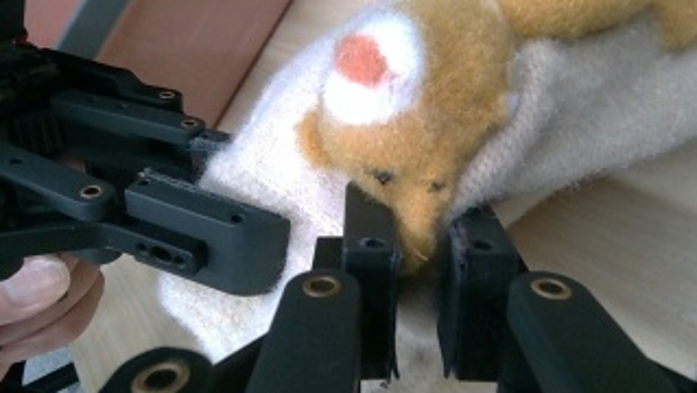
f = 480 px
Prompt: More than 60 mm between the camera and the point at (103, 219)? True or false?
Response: True

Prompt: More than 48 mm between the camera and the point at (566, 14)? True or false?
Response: True

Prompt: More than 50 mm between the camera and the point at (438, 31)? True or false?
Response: True

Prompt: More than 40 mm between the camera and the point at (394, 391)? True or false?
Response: True

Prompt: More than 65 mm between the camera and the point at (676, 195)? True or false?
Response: True

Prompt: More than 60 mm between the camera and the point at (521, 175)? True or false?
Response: True

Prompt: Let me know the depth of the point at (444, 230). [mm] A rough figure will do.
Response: 89

